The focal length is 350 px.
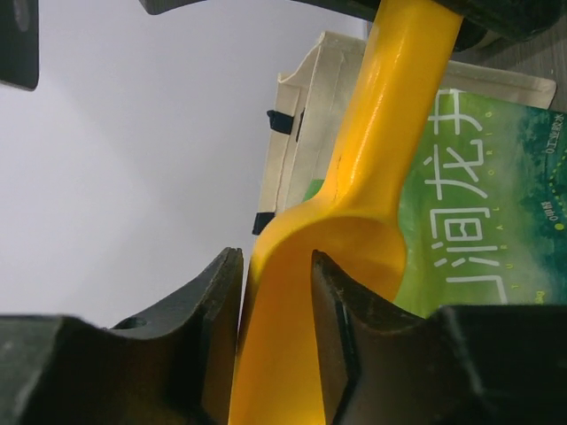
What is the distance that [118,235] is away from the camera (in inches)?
21.71

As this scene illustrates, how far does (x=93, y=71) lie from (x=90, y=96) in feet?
0.140

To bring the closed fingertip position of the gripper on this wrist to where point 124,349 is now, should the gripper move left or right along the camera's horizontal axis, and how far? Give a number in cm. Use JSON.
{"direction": "left", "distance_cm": 1.7}

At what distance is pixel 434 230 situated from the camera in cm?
24.6

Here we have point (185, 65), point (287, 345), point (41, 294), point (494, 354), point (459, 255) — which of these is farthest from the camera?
point (185, 65)

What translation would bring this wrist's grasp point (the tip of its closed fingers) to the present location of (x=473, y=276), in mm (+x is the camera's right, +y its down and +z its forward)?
(128, 23, 78)

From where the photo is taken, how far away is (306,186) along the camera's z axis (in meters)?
0.374

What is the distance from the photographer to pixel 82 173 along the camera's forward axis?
1.790 ft

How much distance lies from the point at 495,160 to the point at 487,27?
0.169 metres

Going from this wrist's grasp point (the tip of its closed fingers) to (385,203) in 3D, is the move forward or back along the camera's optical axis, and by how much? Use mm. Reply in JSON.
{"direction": "back", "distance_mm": 26}

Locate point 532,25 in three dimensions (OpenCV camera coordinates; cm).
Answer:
(7.2, -5.5, 10.0)

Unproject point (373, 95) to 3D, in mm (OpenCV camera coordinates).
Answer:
(27, -37, 107)

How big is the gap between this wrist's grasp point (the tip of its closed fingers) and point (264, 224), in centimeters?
38.7

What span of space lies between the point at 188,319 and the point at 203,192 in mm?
542

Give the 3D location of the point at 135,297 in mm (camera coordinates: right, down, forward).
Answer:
(-237, 133, 548)

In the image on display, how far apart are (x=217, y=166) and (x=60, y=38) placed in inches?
12.65

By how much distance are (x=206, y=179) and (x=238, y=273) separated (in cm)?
49.1

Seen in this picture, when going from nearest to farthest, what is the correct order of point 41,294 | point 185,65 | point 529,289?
point 529,289
point 41,294
point 185,65

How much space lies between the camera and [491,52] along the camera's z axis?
1.399 ft

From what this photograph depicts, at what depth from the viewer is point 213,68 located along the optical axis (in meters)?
0.624

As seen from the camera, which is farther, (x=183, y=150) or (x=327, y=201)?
(x=183, y=150)

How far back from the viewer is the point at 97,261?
540 mm

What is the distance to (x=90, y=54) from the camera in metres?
0.565

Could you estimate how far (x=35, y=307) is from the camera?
1.665 feet

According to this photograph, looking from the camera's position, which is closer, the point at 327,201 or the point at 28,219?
the point at 327,201

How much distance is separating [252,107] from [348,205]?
1.841 ft

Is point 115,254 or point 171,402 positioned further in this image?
point 115,254
